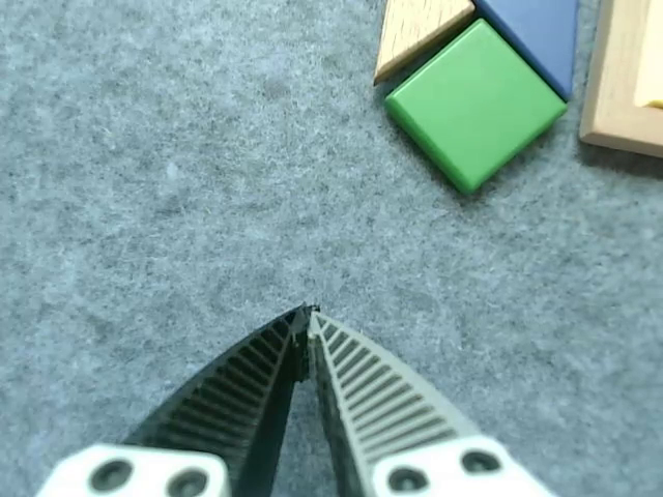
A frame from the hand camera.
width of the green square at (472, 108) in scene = 35 millimetres
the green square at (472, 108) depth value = 127 millimetres
